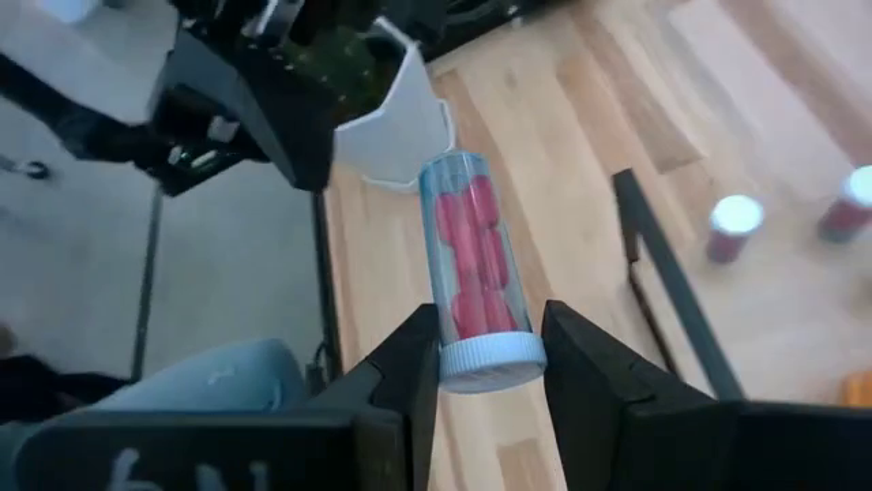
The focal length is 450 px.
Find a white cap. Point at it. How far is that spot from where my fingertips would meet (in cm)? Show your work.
Where the fingertips would meet: pixel (484, 323), depth ~ 10.9 cm
White cap: pixel (737, 213), depth ~ 28.1 cm
Ahead = object depth - fingertip depth = 28.1 - 10.9 = 17.2 cm
Right of the fingertips ~ 17.8 cm
Down from the fingertips ~ -4.0 cm
Distance = sqrt(ahead**2 + right**2 + down**2) = sqrt(17.2**2 + 17.8**2 + (-4.0)**2) = 25.1 cm
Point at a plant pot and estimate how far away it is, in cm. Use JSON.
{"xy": [391, 141], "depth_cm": 43.3}
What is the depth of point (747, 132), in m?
0.402
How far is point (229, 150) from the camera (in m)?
0.212
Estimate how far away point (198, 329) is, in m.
1.627
